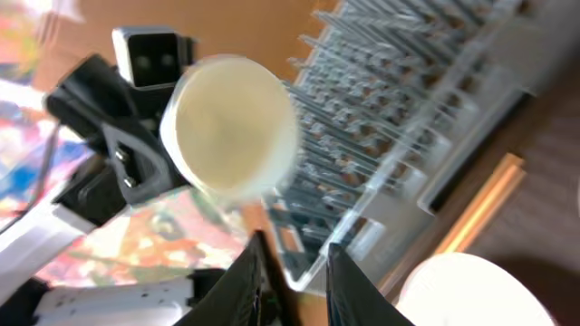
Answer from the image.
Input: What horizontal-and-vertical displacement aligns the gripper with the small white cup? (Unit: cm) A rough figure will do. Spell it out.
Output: Three centimetres to the left; two centimetres up
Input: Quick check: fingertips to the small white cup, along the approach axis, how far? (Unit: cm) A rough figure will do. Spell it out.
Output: Seven centimetres
